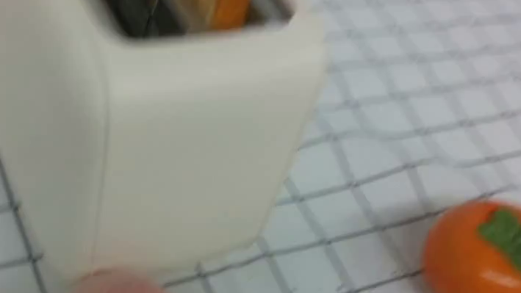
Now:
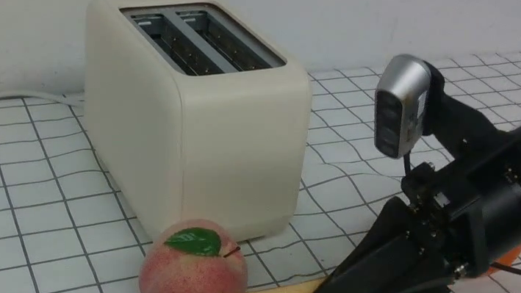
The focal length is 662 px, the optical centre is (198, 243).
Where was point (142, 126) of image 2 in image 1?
[33, 111]
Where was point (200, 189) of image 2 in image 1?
[128, 223]
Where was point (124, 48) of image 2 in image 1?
out of view
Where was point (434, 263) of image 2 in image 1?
moved
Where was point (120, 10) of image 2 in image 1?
out of view
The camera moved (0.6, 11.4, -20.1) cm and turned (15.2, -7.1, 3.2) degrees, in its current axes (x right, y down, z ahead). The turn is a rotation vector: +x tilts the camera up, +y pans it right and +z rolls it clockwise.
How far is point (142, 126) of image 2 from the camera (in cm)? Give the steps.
In image 1: (33, 111)
Lens distortion: small
With the camera's turn undone = (33, 111) rotated by (-15.2, 7.1, -3.2) degrees = (118, 296)
Disparity in y = 296 - 126 = 170 px
Pixels from centre = 296 - 243 = 53 px
Depth = (focal length * move down - pixels from centre * move ahead) / disparity = (662 * 11.4 - 53 * (-20.1)) / 170 = (7546.8 - (-1065.3)) / 170 = 8612.1 / 170 = 50.7 cm
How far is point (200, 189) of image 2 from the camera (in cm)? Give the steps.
In image 1: (128, 223)
Lens distortion: small
With the camera's turn undone = (128, 223) rotated by (-15.2, 7.1, -3.2) degrees = (214, 403)
Disparity in y = 403 - 189 = 214 px
Pixels from centre = 403 - 243 = 160 px
Depth = (focal length * move down - pixels from centre * move ahead) / disparity = (662 * 11.4 - 160 * (-20.1)) / 214 = (7546.8 - (-3216)) / 214 = 10762.8 / 214 = 50.3 cm
